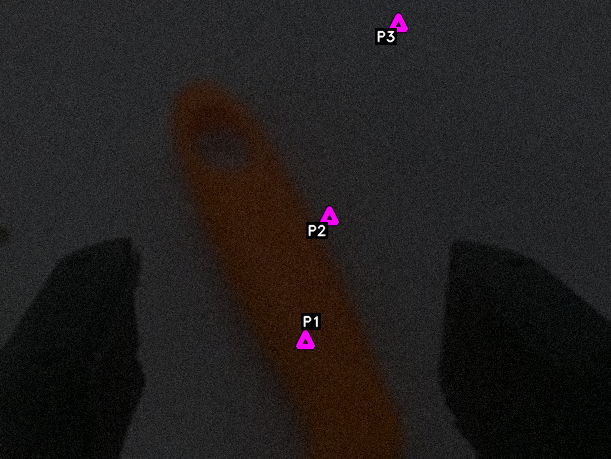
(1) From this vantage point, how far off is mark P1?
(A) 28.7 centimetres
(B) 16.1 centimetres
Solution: B
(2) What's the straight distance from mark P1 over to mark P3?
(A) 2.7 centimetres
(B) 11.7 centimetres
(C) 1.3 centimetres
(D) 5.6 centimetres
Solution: B
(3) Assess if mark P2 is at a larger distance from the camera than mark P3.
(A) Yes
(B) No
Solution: B
